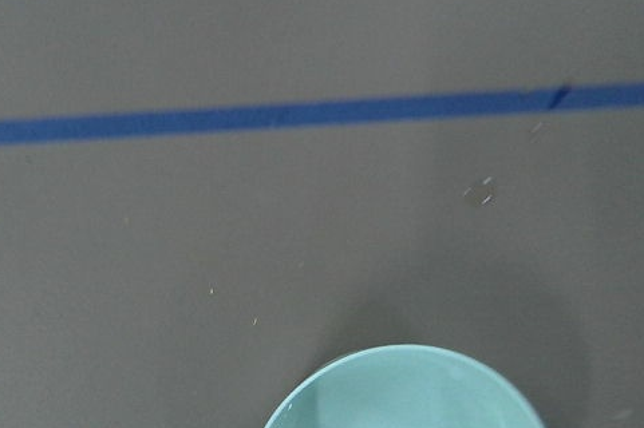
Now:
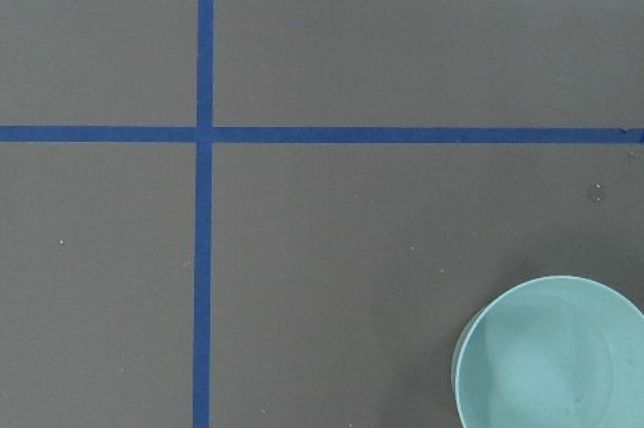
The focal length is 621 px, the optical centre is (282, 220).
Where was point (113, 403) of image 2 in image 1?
out of view
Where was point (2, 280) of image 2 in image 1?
out of view
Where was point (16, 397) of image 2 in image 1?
out of view
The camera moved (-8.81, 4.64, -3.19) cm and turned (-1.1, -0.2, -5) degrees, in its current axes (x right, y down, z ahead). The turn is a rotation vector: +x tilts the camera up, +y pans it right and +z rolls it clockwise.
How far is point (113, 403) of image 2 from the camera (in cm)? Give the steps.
In image 1: out of view, so can't triangulate
Depth by eye ≈ 37.5 cm
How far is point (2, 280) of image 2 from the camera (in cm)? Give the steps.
In image 1: out of view, so can't triangulate
Depth by eye ≈ 37.6 cm
